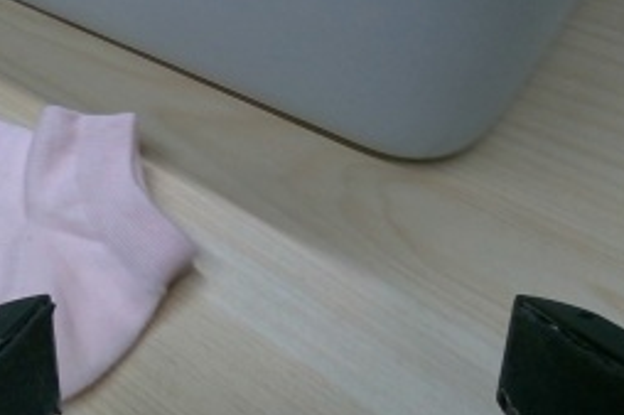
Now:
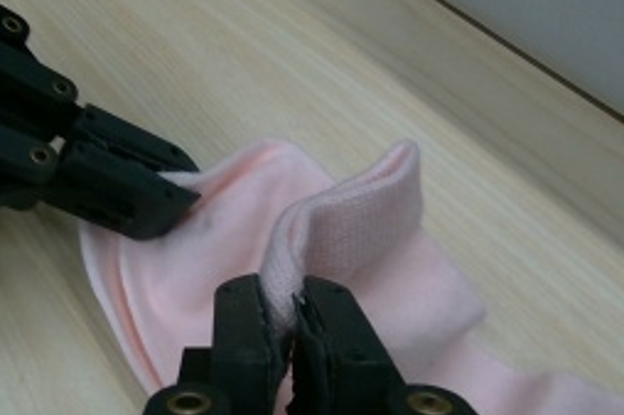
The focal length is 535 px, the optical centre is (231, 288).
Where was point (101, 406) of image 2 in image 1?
out of view
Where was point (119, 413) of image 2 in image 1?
out of view
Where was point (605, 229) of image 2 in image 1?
[47, 97]
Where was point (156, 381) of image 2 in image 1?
out of view
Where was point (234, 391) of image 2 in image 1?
on the gripper
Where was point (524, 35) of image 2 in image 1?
out of view
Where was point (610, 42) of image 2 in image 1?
out of view
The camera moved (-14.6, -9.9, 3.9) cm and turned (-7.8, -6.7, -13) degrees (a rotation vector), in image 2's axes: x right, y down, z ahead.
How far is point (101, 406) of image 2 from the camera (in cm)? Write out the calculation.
In image 1: out of view, so can't triangulate
Depth ~ 16.0 cm
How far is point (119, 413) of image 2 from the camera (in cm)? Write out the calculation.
In image 1: out of view, so can't triangulate
Depth ~ 15.8 cm
